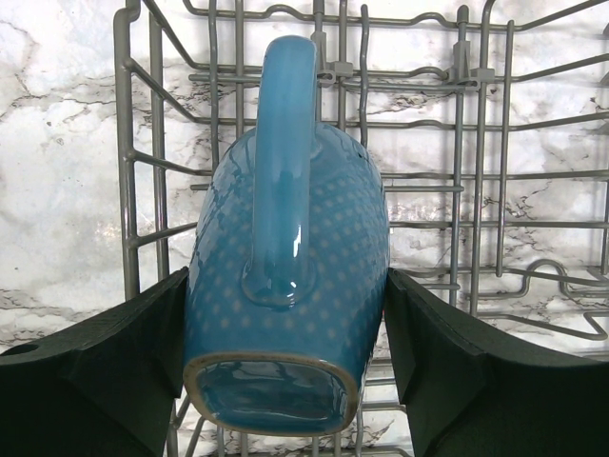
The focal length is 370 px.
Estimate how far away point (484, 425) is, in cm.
6.6
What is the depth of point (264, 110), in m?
0.10
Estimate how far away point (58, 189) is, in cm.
20.7
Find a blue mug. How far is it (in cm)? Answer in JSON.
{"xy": [290, 262], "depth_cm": 9.2}
